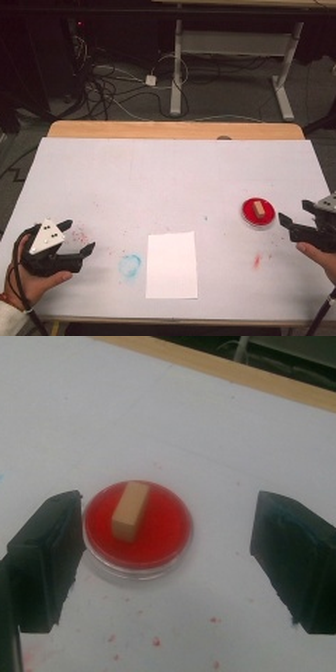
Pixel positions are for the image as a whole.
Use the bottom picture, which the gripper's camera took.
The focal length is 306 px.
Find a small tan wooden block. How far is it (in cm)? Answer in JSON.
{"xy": [128, 510], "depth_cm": 19.4}
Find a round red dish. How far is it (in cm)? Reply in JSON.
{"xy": [137, 527], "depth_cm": 19.7}
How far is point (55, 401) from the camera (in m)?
0.326
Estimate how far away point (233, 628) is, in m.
0.190
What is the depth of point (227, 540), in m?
0.231
